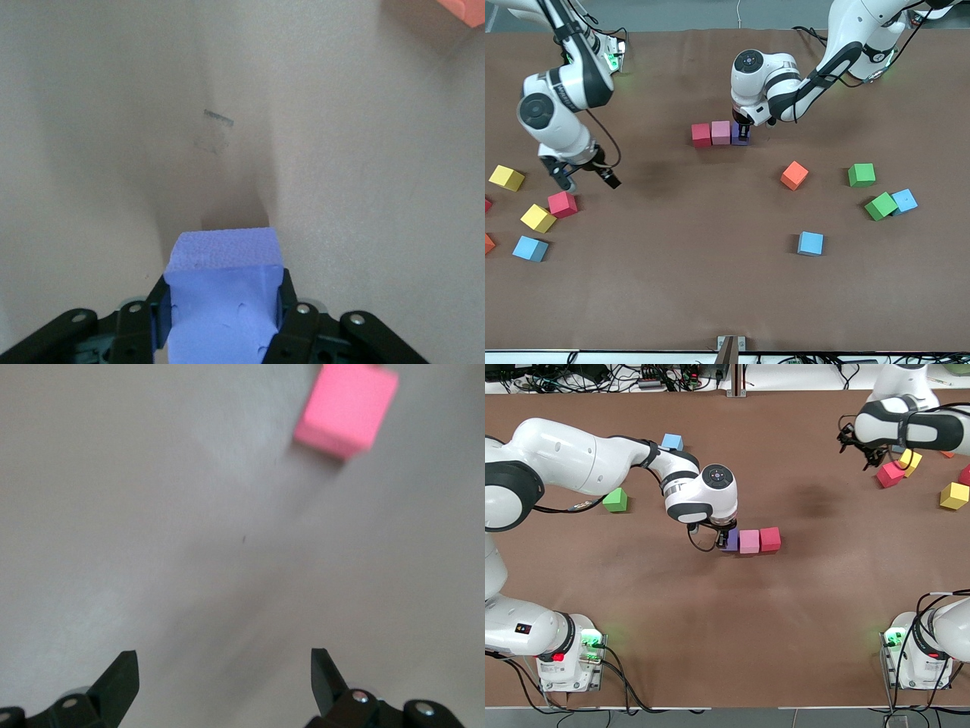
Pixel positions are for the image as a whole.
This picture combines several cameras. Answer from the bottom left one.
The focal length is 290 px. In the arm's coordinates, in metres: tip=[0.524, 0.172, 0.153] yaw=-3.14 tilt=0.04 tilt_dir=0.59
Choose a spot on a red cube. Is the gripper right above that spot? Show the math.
Red cube: at (347, 409)
Going straight down, the gripper lands at: (237, 582)
Gap right in the picture ≈ 0.095 m
Gap up in the picture ≈ 0.162 m
Picture right, in the arm's axes = (cos(yaw), sin(yaw)) = (cos(-3.14), sin(-3.14)) = (-1.000, -0.002)
Picture up, in the arm's axes = (-sin(yaw), cos(yaw)) = (0.002, -1.000)
Move = gap right × picture right + gap up × picture up = 0.095 × (-1.000, -0.002) + 0.162 × (0.002, -1.000) = (-0.095, -0.162) m
New position = tip + move = (0.524, 0.172) + (-0.095, -0.162) = (0.429, 0.010) m
Length of the move = √((-0.095)² + (-0.162)²) = 0.188 m
Lined up (within 0.02 m)? 0.188 ≥ 0.02, so no
